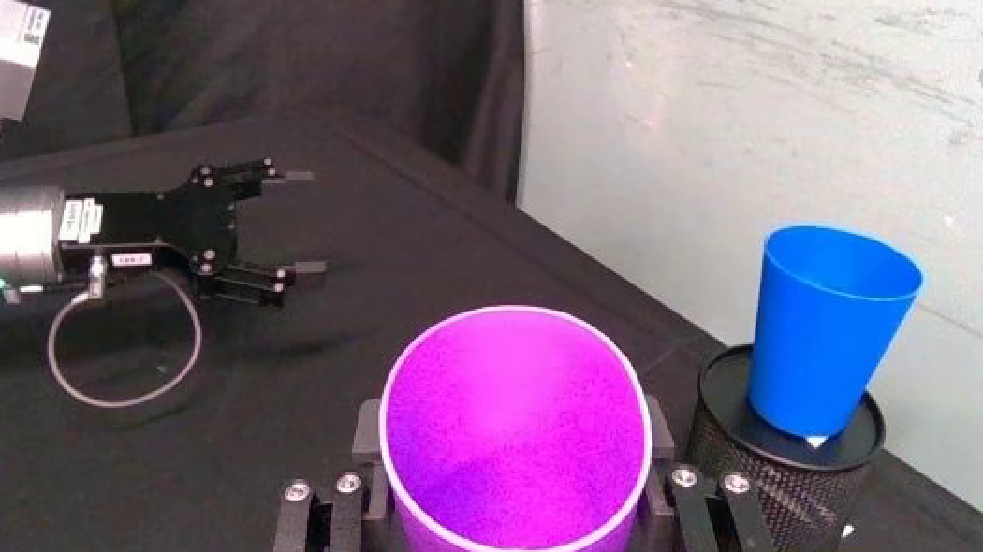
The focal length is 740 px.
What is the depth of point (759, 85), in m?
0.77
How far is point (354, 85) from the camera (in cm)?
95.7
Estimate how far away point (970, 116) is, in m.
0.60
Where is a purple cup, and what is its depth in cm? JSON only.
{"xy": [517, 429], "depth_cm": 17.1}
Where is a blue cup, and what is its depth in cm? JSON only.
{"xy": [807, 289], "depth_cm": 29.4}
